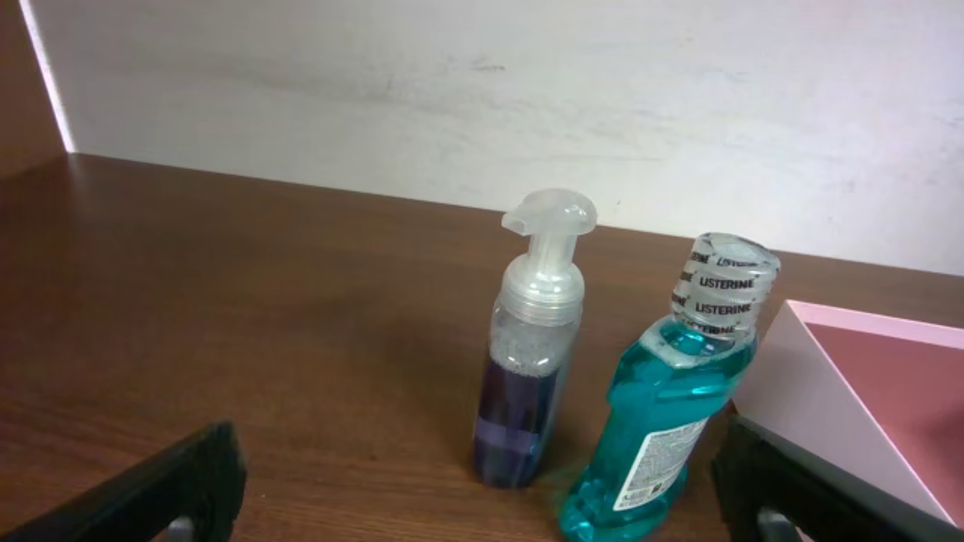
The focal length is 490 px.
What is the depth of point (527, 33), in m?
0.530
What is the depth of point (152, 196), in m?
0.547
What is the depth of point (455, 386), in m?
0.348
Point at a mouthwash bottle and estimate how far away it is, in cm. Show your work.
Position in the image: (681, 368)
Edge pixels: (617, 367), (708, 415)
Span in pixels = √((708 − 617)² + (415 − 367)²) = 103 px
Physical span ≈ 4.2 cm
Depth = focal length × physical span / span in pixels = 490 × 4.2 / 103 = 20.0 cm
